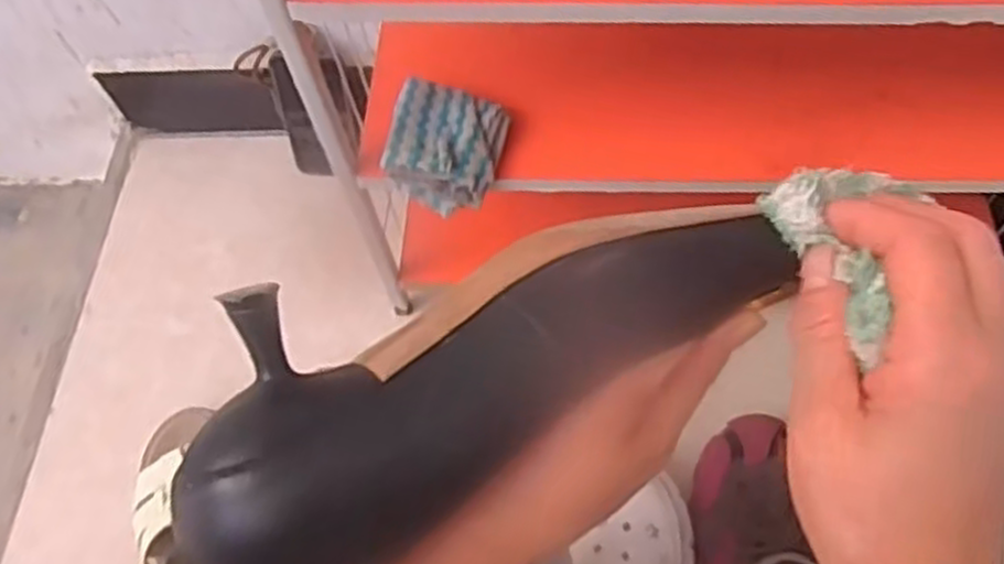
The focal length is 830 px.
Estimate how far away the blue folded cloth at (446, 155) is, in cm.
66.4
